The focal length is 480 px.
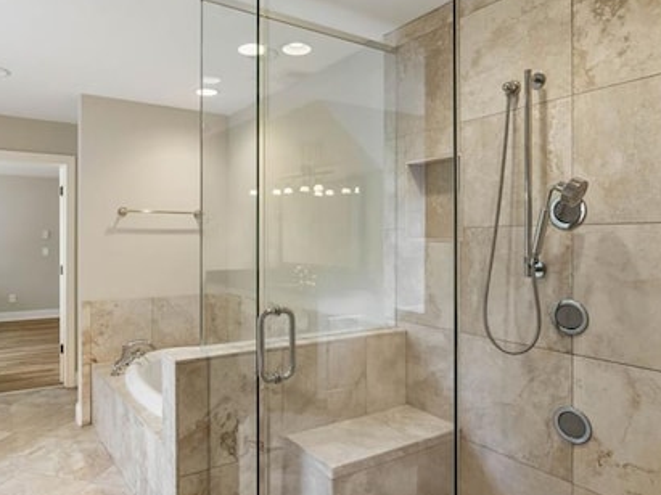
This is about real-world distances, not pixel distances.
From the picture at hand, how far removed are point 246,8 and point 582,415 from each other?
2030 millimetres

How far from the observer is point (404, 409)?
88.1 inches

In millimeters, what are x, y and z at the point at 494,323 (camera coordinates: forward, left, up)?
(2075, -654, -312)

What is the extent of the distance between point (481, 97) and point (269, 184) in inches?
37.3

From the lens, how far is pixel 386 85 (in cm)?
222

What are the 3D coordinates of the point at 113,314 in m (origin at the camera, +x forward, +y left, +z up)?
(3.29, 1.59, -0.49)

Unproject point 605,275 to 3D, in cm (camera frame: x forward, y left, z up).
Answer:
(176, -91, -9)

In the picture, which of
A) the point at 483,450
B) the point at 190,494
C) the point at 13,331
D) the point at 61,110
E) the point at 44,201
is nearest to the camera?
the point at 190,494

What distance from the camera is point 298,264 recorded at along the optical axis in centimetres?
203

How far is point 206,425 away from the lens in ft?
5.77

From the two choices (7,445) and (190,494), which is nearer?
(190,494)

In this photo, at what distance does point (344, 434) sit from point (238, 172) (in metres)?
1.25

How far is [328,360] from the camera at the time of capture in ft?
6.65

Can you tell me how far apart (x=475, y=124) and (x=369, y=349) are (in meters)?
1.08

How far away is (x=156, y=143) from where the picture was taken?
3.51 metres

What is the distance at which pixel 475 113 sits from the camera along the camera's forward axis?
210cm

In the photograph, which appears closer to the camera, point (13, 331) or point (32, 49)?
point (32, 49)

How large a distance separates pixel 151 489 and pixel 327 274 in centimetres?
132

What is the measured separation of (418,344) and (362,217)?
2.09 ft

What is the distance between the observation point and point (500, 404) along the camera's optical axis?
207 centimetres

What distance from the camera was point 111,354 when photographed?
10.8 ft

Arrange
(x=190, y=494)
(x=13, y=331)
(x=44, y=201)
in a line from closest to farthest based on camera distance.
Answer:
(x=190, y=494) < (x=13, y=331) < (x=44, y=201)

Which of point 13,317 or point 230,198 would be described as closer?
point 230,198
